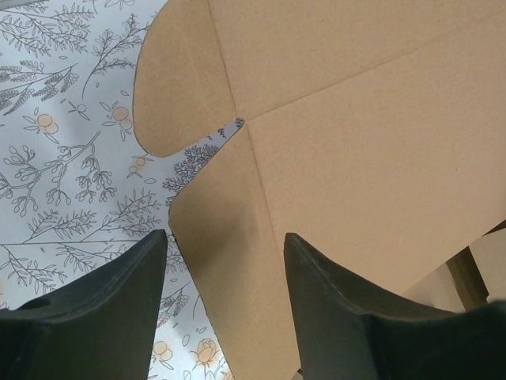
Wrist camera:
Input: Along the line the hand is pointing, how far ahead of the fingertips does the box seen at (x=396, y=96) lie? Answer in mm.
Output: 85 mm
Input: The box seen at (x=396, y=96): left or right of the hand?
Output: right
